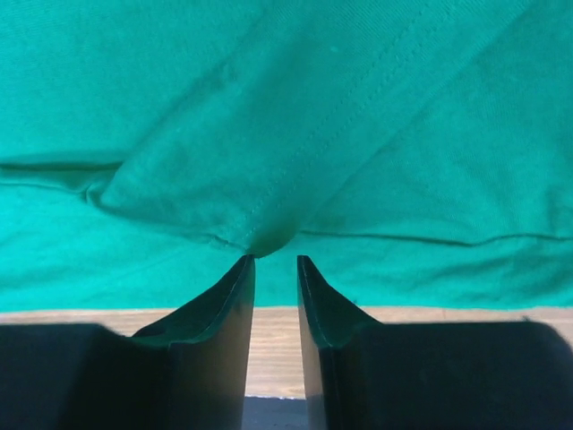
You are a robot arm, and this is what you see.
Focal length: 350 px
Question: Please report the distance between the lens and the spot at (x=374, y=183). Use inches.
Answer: About 5.4 inches.

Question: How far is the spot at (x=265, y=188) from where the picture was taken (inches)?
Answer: Its depth is about 5.6 inches.

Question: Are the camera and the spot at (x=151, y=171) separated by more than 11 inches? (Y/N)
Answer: N

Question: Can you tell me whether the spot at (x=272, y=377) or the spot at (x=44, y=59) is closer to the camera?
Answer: The spot at (x=44, y=59) is closer.

